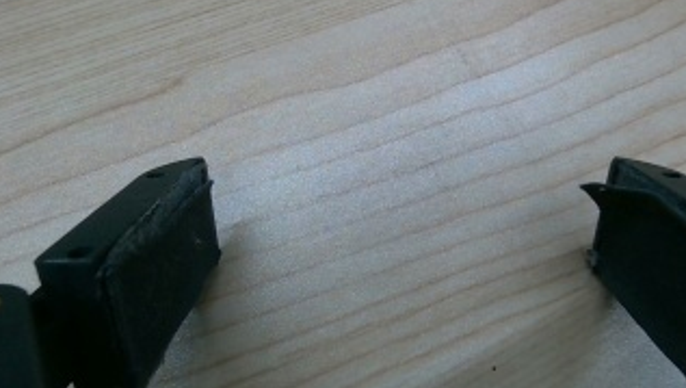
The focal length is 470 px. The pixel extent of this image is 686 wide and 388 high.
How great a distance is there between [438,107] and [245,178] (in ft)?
0.162

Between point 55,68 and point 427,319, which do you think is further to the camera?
point 55,68

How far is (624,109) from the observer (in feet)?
0.367

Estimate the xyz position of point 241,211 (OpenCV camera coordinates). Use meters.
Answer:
(-0.022, 0.004, 0.105)

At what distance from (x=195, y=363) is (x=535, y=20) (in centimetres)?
11.8

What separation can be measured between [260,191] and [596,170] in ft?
0.254

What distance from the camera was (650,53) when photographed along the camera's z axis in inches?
4.68

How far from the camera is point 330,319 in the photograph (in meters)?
0.095

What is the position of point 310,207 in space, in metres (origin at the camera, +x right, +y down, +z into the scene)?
(-0.007, 0.003, 0.105)

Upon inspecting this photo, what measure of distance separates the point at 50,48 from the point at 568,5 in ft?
0.459

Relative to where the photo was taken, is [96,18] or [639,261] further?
[96,18]

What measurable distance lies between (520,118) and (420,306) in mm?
53

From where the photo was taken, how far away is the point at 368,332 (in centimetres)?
9.3

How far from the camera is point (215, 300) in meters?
0.097

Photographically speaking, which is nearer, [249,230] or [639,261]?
[639,261]

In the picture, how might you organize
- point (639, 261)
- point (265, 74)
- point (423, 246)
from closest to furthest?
point (639, 261) < point (423, 246) < point (265, 74)

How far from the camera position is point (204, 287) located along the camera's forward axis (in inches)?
3.89

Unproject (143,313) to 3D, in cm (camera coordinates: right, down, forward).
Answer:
(-2.9, 1.8, 7.1)

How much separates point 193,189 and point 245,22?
0.202 ft

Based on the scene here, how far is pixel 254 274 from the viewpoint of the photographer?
0.326ft

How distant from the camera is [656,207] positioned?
0.073m

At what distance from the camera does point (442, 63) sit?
0.394 ft

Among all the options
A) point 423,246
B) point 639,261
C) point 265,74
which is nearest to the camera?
point 639,261
